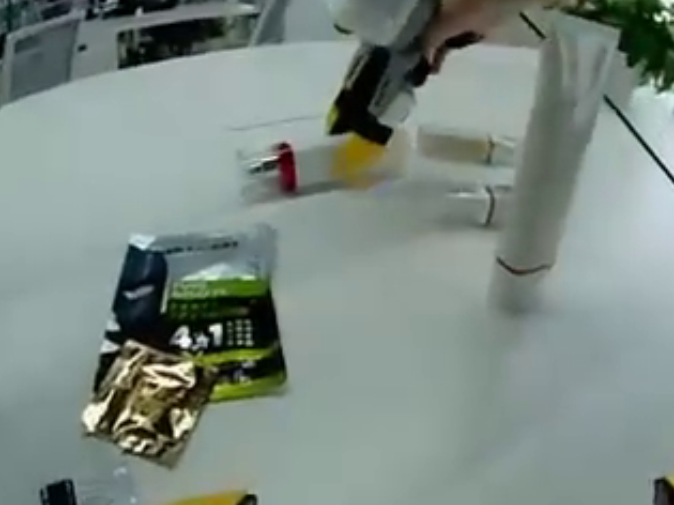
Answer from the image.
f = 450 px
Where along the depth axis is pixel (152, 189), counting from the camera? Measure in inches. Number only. 17
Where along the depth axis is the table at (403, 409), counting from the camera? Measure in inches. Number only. 9
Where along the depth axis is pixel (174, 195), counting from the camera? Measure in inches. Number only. 16
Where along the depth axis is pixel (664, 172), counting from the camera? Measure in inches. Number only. 21
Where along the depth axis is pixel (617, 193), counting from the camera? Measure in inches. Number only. 18
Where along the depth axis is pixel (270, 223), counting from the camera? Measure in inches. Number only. 15
